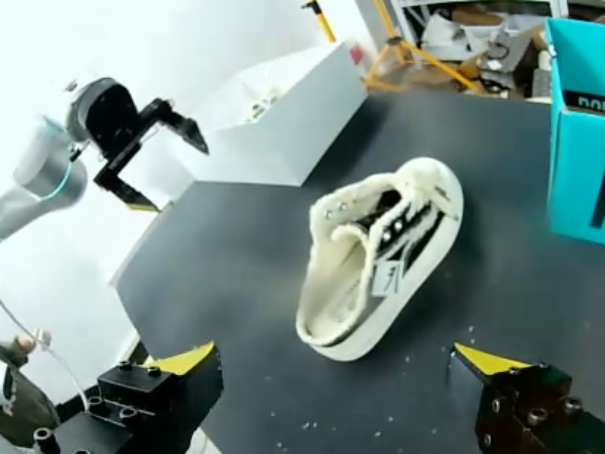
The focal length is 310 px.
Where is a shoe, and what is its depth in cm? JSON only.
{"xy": [383, 230], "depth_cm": 26.7}
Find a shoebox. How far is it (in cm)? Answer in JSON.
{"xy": [268, 125], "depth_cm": 43.9}
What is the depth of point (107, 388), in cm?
6.0
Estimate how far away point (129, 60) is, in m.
1.083
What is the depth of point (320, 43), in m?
1.918
